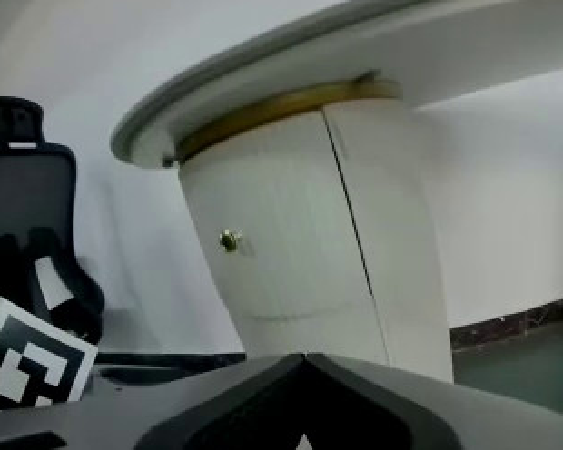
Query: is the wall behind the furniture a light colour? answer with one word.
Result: yes
Query: Checking: how far is the point near (298, 240) from my camera right now, in mm? Number only.
Result: 300
Query: Report the point-to-point distance between pixel (280, 39) and the point near (298, 240). Answer in mm. Number only.
Result: 198
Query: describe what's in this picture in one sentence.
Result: a tilted view from a gripper camera shows a curved, pale cabinet with a knob under a rounded top, with a black chair and part of a black and white marker on the left.
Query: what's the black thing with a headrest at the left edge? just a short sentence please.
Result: it's an office chair.
